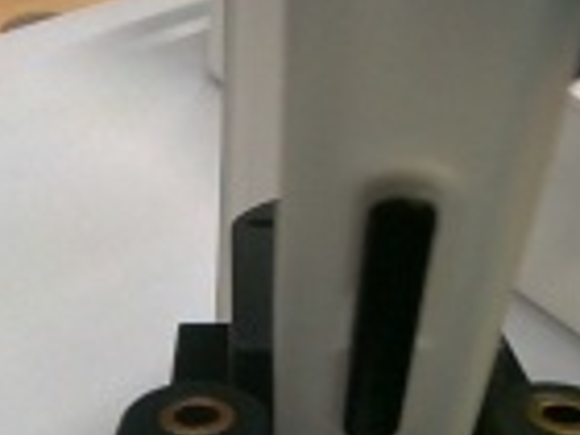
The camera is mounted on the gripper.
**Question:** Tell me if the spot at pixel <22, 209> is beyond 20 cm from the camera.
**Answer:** yes

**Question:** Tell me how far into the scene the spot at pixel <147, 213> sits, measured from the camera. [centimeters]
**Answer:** 36.7 cm

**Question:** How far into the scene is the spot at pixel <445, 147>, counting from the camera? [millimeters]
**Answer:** 53 mm

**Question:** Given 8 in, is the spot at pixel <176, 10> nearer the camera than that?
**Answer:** no

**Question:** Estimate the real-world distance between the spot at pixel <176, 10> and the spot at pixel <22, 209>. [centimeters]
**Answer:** 18.1 cm

